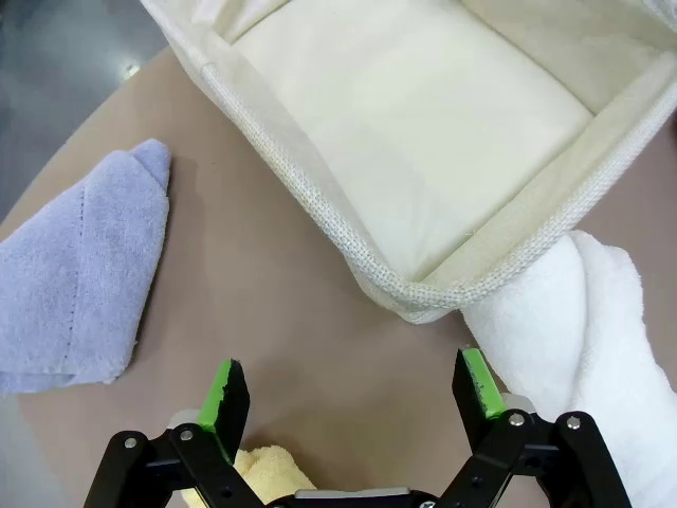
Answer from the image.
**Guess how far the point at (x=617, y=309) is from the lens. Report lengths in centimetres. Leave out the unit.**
15.6

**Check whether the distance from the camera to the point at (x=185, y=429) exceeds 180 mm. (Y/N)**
N.

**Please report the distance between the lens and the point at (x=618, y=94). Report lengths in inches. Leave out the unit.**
7.5

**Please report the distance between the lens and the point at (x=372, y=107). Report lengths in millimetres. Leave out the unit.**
253

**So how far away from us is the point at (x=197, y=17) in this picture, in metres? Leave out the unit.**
0.220

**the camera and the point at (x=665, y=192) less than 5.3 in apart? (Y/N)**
N.

